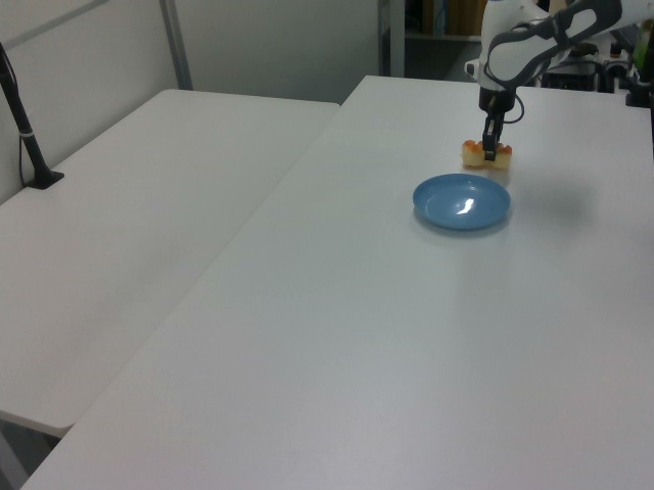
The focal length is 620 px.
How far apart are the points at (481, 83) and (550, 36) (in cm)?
24.3
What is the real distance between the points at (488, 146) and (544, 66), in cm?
25.2
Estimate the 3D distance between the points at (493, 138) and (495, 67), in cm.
21.0
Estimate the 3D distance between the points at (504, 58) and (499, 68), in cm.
2.2
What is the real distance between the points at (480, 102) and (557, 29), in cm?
29.4
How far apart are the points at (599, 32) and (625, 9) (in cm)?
5.0
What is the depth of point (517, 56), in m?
1.10
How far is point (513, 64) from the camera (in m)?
1.11
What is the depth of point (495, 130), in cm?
134.0
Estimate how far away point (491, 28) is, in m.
1.21
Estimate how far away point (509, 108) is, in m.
1.31
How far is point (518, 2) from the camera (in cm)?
117.3
